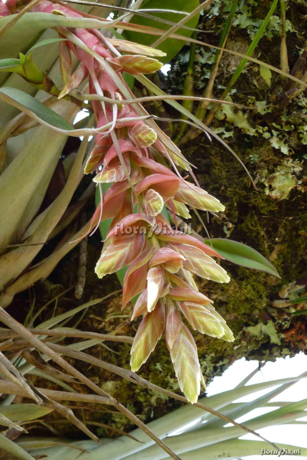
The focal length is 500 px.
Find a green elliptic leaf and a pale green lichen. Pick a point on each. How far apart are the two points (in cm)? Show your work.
Green elliptic leaf: pixel (242, 255), depth ~ 44.2 cm
Pale green lichen: pixel (282, 179), depth ~ 53.1 cm
Offset across the image ~ 9.5 cm
Depth offset = 53.1 - 44.2 = 8.9 cm
Straight-line distance = sqrt(offset across the image**2 + depth offset**2) = sqrt(9.5**2 + 8.9**2) = 13.0 cm
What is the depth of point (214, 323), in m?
0.275
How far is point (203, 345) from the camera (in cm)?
54.7
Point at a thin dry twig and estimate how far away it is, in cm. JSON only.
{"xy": [147, 384], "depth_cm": 38.4}
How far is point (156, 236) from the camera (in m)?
0.282
